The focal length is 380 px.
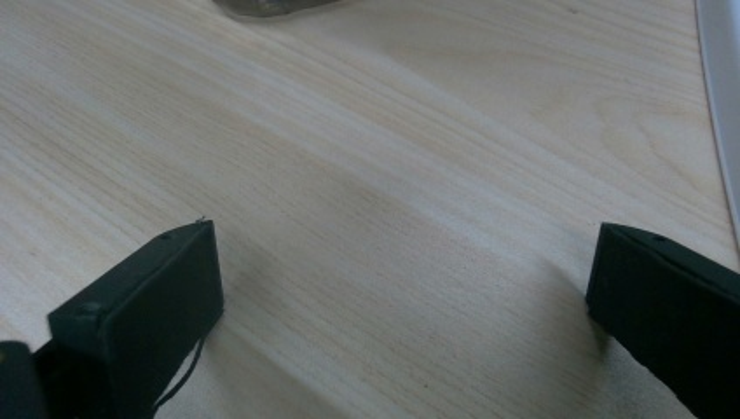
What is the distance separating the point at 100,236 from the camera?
105 mm

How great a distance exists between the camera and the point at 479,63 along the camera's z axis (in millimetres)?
135

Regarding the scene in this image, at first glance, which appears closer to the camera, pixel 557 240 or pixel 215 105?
pixel 557 240

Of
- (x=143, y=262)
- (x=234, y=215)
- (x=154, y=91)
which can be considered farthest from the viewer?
(x=154, y=91)

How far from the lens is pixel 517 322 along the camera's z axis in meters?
0.095

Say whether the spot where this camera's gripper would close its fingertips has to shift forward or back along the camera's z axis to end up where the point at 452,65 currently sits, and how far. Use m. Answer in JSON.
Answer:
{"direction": "forward", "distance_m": 0.023}

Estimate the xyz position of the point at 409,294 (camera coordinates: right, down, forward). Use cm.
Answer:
(1.0, 2.2, 9.8)

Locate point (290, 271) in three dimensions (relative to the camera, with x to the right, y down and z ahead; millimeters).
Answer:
(-21, 17, 101)

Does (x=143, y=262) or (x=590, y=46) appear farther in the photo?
(x=590, y=46)

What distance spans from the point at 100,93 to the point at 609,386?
0.571 ft

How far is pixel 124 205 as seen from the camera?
4.32 inches

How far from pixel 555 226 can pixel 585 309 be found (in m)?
0.024

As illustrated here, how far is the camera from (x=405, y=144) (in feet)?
0.392

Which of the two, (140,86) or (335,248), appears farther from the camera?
(140,86)

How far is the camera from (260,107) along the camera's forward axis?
0.126 meters

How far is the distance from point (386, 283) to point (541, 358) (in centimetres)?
4.2

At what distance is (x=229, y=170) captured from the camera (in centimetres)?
11.5

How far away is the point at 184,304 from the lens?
68 mm

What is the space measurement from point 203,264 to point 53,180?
7.7cm

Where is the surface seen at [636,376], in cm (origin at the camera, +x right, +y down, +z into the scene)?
(6.3, 4.0, 8.9)

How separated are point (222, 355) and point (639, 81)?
0.158 meters

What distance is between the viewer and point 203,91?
0.129 m

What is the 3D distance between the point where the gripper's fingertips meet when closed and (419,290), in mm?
21

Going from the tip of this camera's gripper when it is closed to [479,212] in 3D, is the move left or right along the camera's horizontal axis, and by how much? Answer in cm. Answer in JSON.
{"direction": "right", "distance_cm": 2.3}

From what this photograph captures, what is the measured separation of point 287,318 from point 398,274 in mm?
31

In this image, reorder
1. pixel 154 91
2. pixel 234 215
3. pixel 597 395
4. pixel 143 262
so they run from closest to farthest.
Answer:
pixel 143 262
pixel 597 395
pixel 234 215
pixel 154 91

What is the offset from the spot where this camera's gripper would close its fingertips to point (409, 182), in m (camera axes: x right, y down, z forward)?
(0.003, -0.015, 0.001)
